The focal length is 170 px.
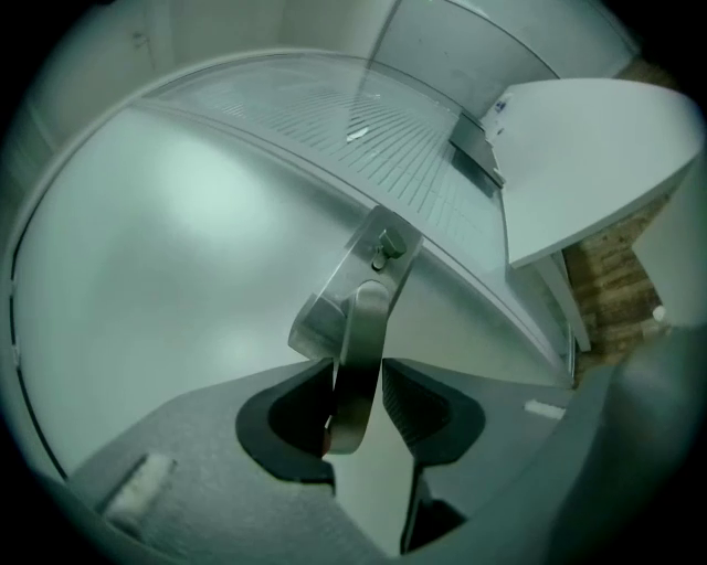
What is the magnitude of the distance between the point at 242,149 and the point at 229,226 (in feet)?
0.527

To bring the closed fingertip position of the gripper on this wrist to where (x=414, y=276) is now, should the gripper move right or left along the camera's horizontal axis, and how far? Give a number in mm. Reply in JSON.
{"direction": "right", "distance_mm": 77}

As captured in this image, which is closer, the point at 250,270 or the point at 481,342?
the point at 250,270

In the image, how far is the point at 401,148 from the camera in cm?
33.9

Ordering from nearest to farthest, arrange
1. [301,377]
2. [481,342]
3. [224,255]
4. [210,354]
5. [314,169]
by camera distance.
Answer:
[301,377], [210,354], [224,255], [314,169], [481,342]

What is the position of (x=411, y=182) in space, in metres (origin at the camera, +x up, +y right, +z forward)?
(0.196, 0.113, 0.296)

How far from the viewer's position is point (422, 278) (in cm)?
23.1

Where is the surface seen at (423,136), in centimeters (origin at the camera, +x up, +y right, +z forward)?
(48.3, 23.0, 43.1)

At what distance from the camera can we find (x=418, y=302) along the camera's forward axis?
21.6 cm

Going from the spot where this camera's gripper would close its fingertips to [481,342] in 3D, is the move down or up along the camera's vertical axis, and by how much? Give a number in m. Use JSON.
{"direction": "down", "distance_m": 0.053}

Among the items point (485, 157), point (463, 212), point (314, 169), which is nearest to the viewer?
point (314, 169)

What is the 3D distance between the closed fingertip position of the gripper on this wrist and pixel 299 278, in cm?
10.8

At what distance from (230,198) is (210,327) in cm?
15.9

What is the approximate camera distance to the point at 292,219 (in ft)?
0.632

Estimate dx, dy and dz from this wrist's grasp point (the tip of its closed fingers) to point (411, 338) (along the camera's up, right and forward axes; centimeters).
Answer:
(-1.9, 6.3, 8.6)

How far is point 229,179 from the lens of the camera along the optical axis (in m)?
0.178

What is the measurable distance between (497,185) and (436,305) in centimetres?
48.1

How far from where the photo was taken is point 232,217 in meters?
0.167

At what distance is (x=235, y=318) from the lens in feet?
0.459

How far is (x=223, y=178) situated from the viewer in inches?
6.93

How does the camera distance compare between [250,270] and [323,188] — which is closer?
[250,270]

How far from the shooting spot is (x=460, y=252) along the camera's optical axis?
234 mm

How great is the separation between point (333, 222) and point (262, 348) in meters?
0.168

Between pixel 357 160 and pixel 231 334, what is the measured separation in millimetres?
328

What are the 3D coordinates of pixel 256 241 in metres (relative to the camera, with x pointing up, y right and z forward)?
(0.044, -0.110, 0.170)

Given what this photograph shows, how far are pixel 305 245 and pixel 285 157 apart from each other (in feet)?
0.451

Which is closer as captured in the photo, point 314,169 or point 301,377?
point 301,377
